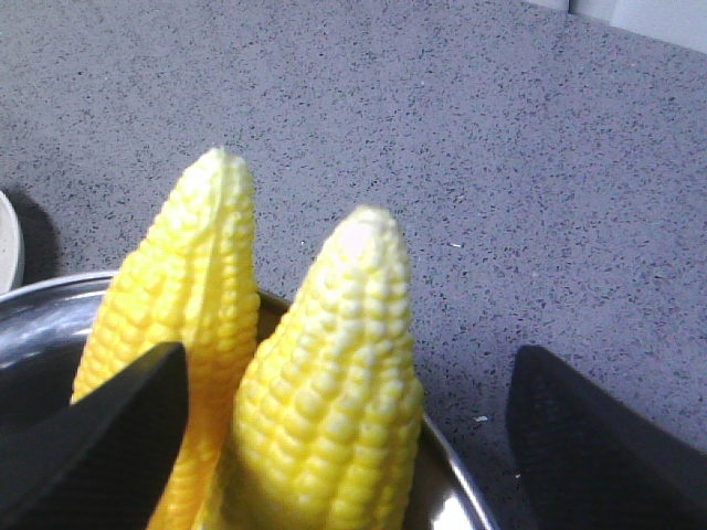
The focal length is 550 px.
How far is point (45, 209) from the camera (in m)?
0.38
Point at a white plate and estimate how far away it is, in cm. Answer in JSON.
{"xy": [16, 254], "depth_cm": 32.9}
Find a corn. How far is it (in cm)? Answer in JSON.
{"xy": [320, 449], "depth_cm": 10.2}
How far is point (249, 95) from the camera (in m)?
0.41
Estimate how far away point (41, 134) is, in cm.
42.1
